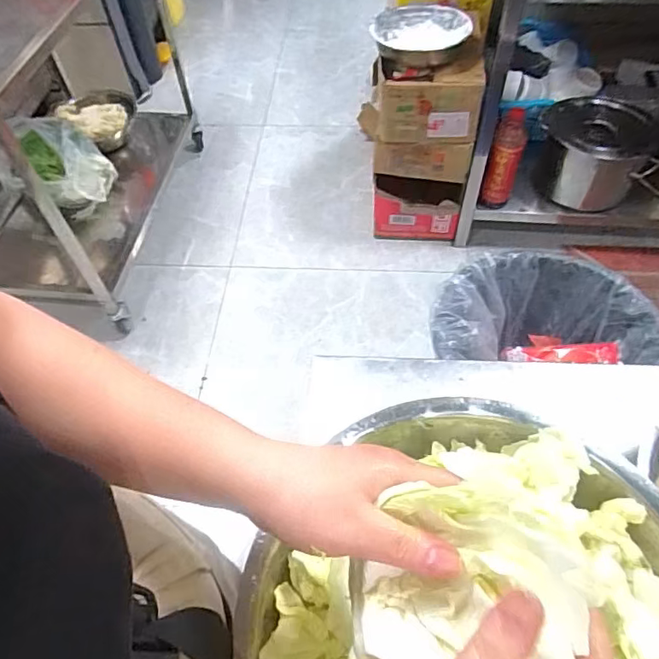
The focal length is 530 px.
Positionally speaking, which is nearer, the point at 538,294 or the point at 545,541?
the point at 545,541

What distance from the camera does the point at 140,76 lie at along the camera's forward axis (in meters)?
2.406

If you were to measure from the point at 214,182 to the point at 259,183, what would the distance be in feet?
0.589

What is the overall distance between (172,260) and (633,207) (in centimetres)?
150.1

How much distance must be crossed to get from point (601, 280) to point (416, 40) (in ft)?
2.784

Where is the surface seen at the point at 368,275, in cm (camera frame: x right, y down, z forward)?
(12.8, -17.9, 174.0)

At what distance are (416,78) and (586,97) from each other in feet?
2.095

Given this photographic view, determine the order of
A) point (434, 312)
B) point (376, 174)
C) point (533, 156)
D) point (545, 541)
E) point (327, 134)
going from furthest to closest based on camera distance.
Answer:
point (327, 134) → point (533, 156) → point (376, 174) → point (434, 312) → point (545, 541)

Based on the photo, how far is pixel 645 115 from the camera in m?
1.548

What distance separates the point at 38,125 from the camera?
1.607m

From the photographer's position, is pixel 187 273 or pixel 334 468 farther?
pixel 187 273

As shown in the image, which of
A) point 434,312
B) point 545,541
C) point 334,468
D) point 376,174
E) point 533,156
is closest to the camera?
point 545,541

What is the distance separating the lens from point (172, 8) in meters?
2.454

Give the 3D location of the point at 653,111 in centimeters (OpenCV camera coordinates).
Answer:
(95.6, -64.4, 155.9)

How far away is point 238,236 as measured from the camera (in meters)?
1.854

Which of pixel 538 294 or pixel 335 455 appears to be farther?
pixel 538 294

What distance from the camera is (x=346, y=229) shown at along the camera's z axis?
6.061 ft

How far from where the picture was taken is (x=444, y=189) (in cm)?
161.0

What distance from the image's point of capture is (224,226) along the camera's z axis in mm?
1914

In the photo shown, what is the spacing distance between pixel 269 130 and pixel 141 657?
218.0 centimetres

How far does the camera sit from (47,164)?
1.612 m

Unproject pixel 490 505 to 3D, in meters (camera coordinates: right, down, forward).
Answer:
(0.076, 0.084, 0.251)

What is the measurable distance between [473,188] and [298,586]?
4.662ft
